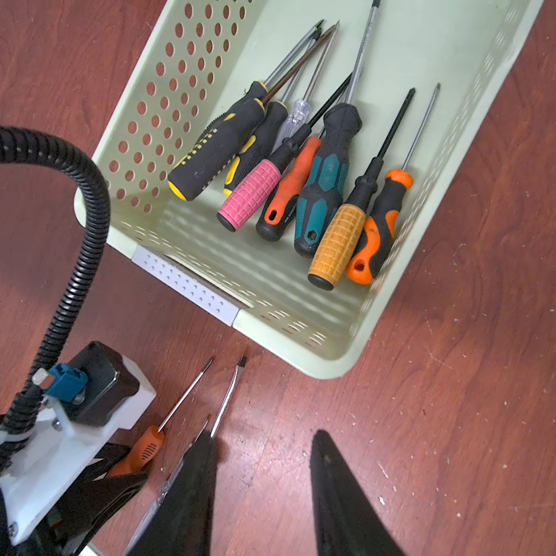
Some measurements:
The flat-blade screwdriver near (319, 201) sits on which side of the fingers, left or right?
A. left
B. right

B. right

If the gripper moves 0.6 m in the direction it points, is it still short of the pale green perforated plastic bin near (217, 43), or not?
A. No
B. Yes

A. No

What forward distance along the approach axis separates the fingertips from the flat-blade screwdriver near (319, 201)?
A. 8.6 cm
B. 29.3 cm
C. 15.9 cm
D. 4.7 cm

C. 15.9 cm

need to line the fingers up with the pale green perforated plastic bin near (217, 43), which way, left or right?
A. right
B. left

B. left

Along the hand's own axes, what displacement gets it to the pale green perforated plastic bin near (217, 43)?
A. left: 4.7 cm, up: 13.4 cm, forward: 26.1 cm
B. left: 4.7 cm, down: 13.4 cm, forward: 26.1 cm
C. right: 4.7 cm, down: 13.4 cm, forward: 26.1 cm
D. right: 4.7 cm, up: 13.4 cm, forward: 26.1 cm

A. left: 4.7 cm, up: 13.4 cm, forward: 26.1 cm

